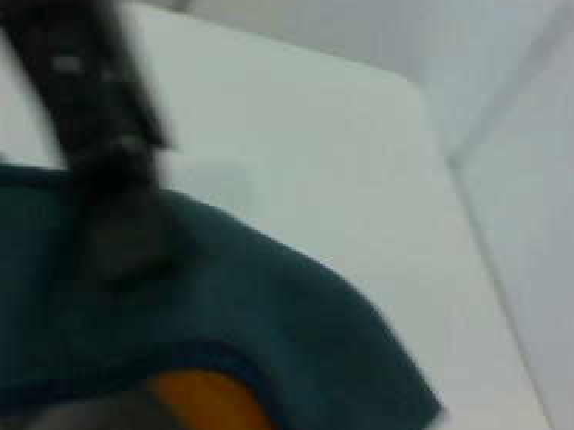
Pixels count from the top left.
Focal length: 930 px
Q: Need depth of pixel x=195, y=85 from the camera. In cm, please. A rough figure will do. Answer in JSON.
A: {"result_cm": 62}
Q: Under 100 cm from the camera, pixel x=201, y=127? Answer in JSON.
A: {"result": true}
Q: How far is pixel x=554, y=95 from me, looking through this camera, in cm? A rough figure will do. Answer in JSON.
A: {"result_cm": 56}
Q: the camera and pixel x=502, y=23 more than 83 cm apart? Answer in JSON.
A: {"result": false}
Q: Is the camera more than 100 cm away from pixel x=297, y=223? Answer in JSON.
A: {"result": false}
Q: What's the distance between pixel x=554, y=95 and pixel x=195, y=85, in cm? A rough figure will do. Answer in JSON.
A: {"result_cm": 23}
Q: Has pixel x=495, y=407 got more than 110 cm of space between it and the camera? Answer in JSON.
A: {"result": false}
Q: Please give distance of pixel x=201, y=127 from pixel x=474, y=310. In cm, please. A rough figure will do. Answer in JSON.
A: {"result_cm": 20}
